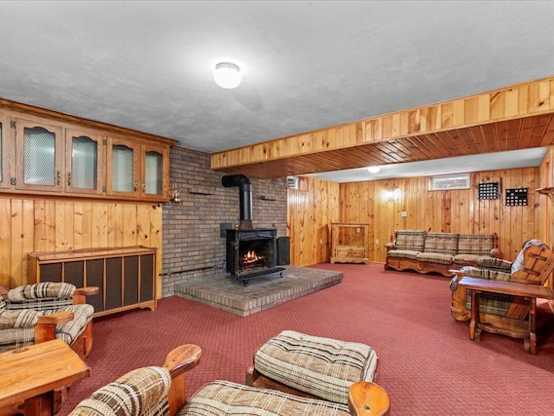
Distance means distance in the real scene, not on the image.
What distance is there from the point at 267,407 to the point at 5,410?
163cm

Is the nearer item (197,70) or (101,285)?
(197,70)

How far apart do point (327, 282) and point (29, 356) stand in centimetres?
421

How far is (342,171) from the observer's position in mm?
6621

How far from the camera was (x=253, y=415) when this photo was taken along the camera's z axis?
1.21 m

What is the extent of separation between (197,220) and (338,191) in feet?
16.6

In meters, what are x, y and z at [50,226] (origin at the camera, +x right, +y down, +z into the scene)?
(-2.53, 0.21, 3.25)

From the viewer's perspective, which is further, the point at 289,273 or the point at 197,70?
the point at 289,273

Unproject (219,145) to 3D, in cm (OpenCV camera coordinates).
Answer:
(-84, -91, 432)

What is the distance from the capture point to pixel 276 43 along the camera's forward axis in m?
1.81

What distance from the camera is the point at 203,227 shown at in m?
4.80

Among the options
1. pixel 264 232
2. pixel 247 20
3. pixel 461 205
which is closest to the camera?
pixel 247 20

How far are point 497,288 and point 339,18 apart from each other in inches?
106

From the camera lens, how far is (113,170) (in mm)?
3588

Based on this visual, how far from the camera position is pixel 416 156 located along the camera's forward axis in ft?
12.4

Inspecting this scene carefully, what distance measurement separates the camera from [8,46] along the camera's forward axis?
1825mm

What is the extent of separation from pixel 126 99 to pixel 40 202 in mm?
1595

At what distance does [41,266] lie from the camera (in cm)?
278

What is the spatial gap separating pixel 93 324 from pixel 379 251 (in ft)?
22.2

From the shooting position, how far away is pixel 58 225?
10.9 feet

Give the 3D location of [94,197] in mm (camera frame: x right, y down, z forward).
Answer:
(-2121, -124, 3405)

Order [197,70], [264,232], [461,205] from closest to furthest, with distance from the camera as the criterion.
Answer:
[197,70]
[264,232]
[461,205]

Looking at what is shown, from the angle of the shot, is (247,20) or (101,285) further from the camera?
(101,285)
